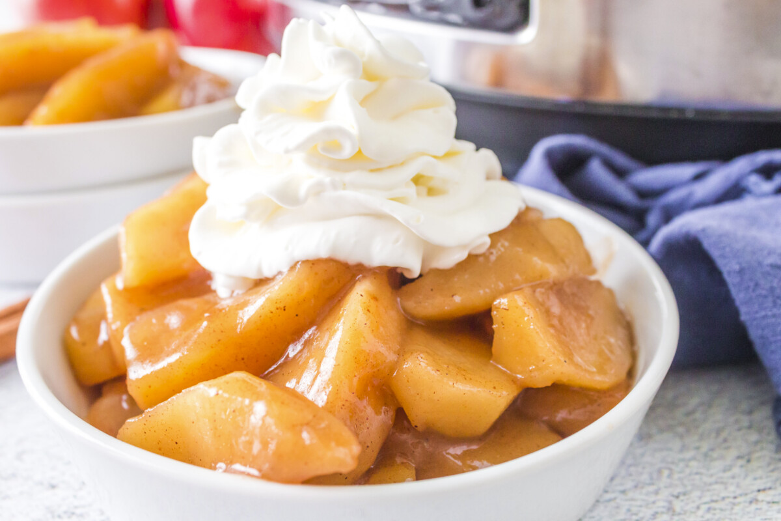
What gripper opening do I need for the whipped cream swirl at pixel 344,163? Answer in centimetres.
6.1 cm.

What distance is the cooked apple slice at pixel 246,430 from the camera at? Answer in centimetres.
18.5 cm.

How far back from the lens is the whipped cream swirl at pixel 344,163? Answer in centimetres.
22.4 cm.

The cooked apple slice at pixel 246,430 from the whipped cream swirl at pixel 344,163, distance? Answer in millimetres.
64 mm.

